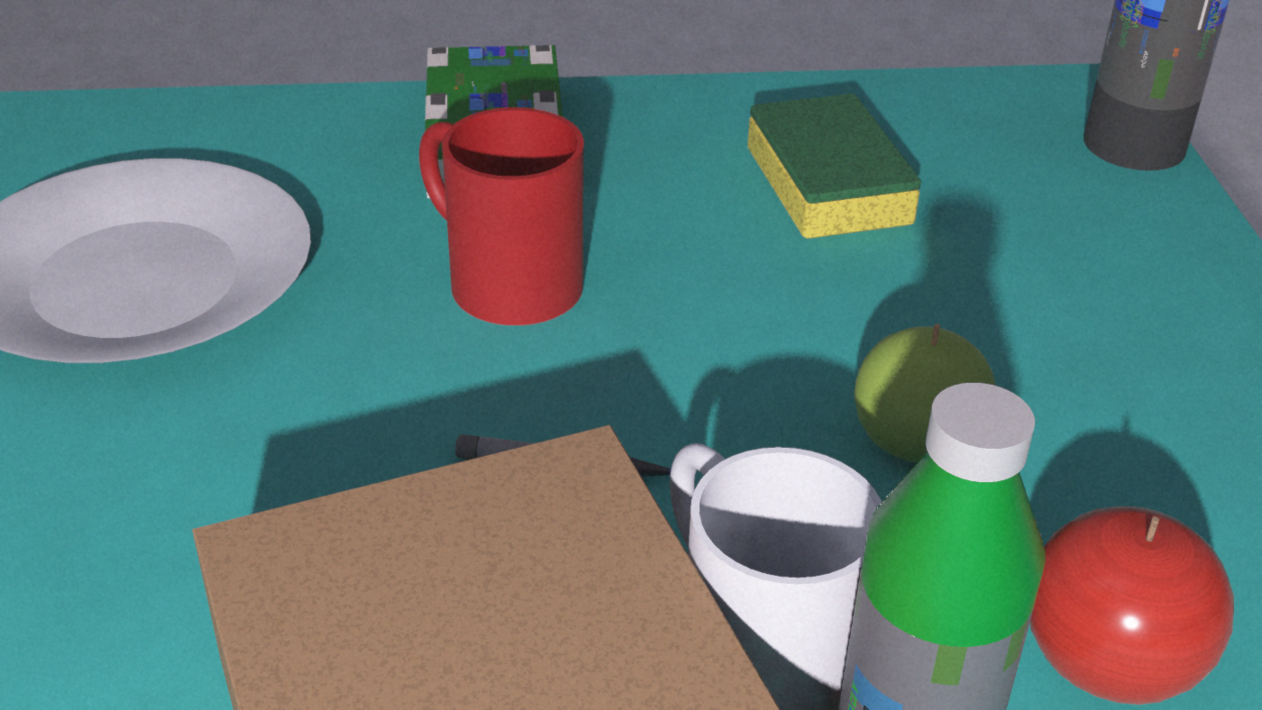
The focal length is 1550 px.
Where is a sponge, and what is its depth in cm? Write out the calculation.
Location: (832, 166)
Endpoints: (764, 173), (901, 155)
Apparent span = √((901 − 764)² + (173 − 155)²) = 138 px
True span ≈ 7.6 cm
Depth = focal length × true span ÷ apparent span = 1550 × 7.6 ÷ 138 = 85.4 cm
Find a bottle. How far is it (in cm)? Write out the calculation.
Location: (950, 566)
Endpoints: (866, 539), (1043, 567)
Apparent span = √((1043 − 866)² + (567 − 539)²) = 179 px
True span ≈ 5.4 cm
Depth = focal length × true span ÷ apparent span = 1550 × 5.4 ÷ 179 = 46.8 cm
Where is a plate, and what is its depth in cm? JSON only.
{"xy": [142, 258], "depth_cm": 80.5}
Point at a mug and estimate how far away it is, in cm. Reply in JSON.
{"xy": [780, 537], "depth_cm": 60.5}
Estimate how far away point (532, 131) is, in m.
0.78
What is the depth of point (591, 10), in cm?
282.0
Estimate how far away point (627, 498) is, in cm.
57.2
